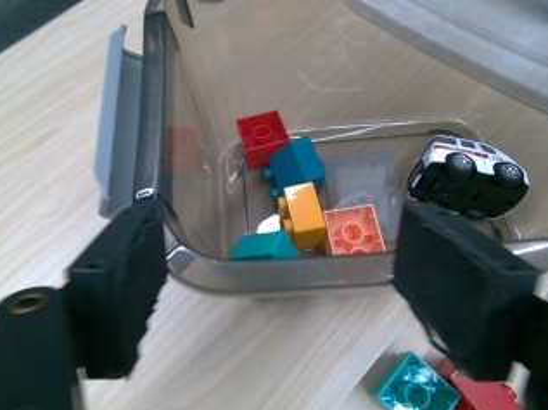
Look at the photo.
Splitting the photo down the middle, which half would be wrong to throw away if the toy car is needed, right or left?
right

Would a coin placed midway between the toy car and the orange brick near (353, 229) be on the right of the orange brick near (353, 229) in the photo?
yes

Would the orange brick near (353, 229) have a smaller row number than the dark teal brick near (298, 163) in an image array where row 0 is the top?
no

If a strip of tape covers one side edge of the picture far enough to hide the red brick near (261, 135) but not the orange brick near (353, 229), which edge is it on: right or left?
left

